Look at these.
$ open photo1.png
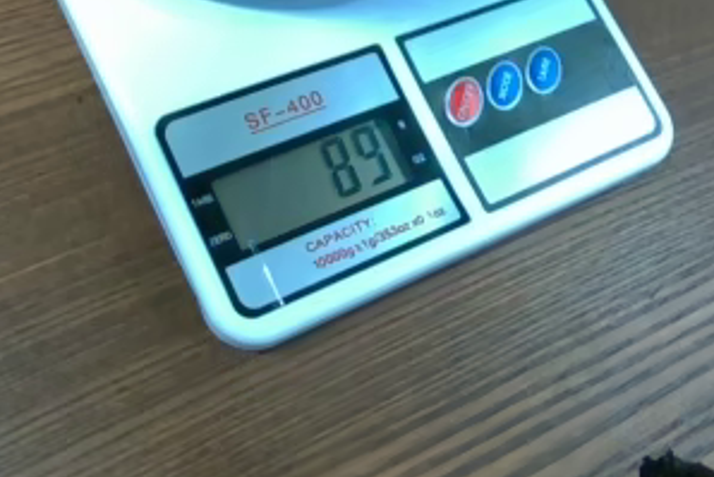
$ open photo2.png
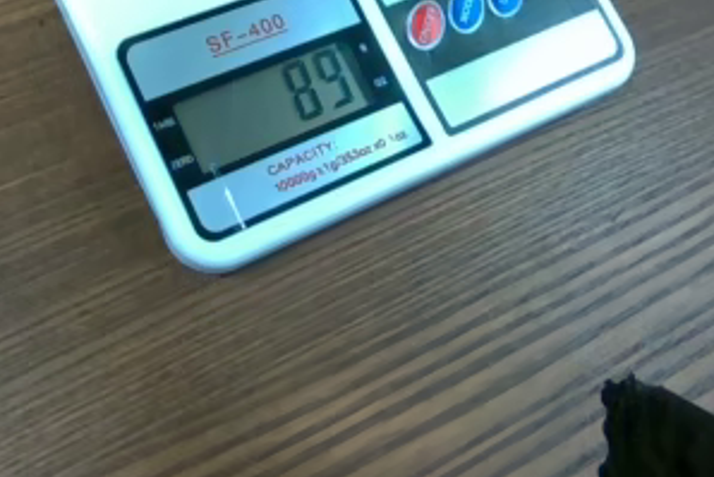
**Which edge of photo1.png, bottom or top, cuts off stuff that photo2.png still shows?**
Bottom

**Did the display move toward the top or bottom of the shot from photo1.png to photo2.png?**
Top

